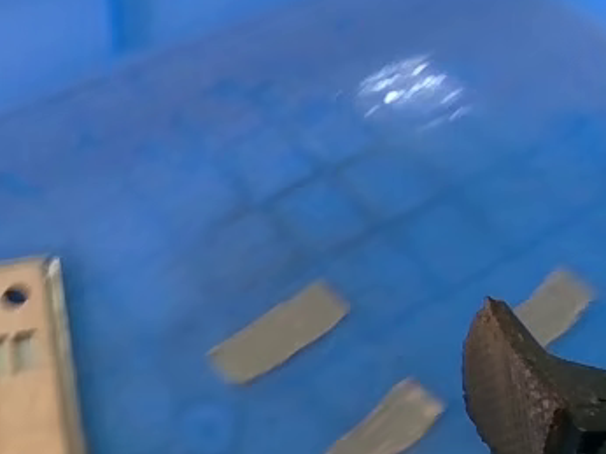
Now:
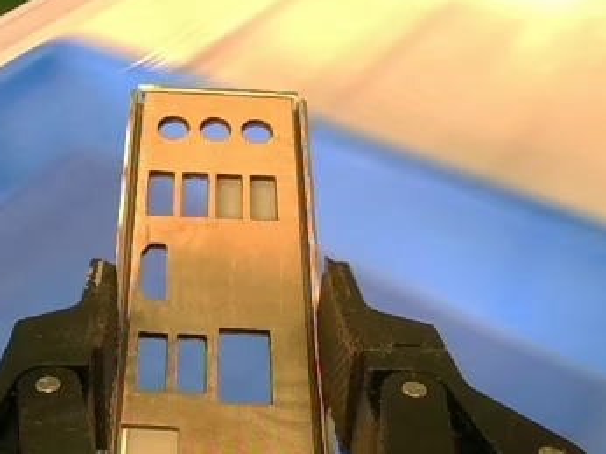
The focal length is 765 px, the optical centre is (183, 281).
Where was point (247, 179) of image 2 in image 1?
moved
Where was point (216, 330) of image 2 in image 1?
moved
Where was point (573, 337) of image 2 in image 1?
out of view
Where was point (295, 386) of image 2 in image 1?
moved
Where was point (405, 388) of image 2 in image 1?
on the gripper
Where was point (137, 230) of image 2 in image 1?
moved
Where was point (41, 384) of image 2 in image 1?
on the gripper
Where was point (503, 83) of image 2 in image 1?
out of view
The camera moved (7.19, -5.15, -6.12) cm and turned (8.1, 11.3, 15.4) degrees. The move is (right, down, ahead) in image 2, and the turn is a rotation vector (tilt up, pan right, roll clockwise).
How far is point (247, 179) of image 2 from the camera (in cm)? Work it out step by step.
Match in image 1: it moved, so can't triangulate
Depth ≈ 18.9 cm
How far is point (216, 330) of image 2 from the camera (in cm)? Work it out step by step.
Match in image 1: it moved, so can't triangulate
Depth ≈ 16.6 cm
